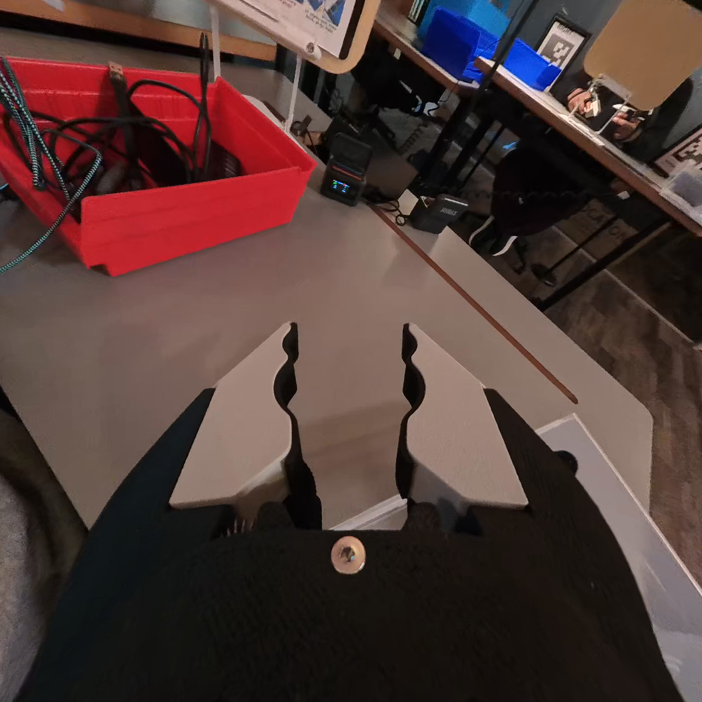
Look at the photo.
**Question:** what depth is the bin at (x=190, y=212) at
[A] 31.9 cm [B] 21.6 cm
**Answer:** [A]

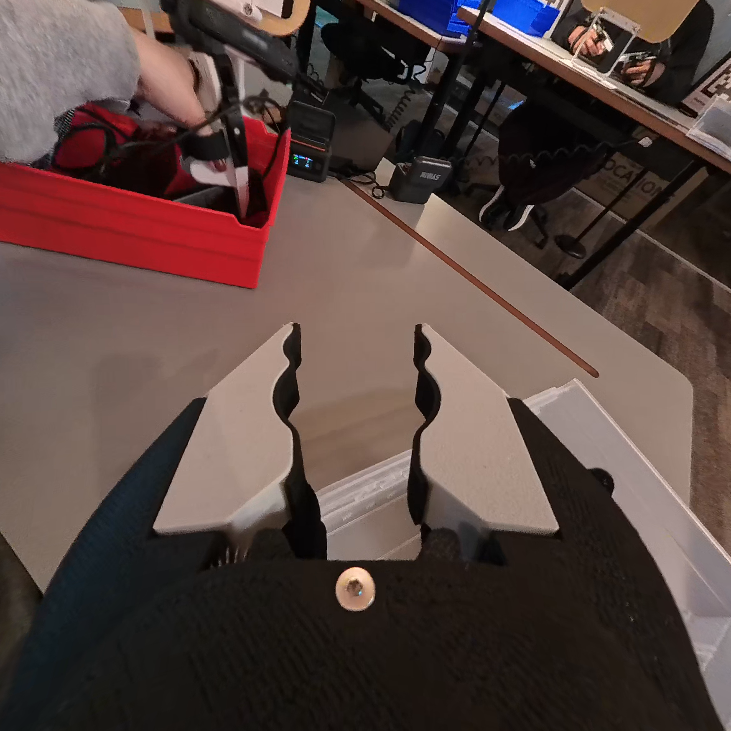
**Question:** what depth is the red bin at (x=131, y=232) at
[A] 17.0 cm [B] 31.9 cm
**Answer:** [B]

